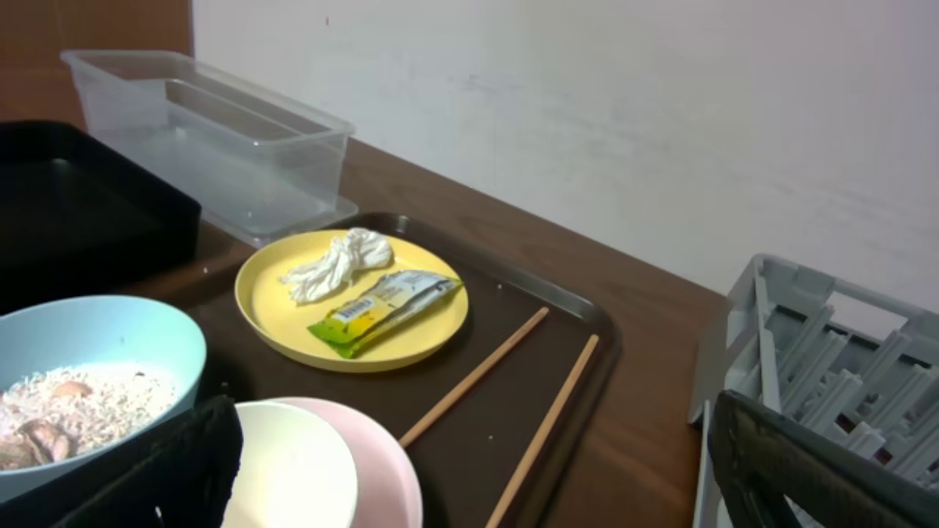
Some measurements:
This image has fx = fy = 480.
Prompt: Is your hand currently to the right of the light-blue bowl at pixel 109,329?
Response: yes

Prompt: Tell me: is the white scrap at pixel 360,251 closer to or farther from the camera than the light-blue bowl at pixel 109,329?
Response: farther

Prompt: The white scrap must be brought in line with the gripper. Does it move left or right in the image?
Response: right

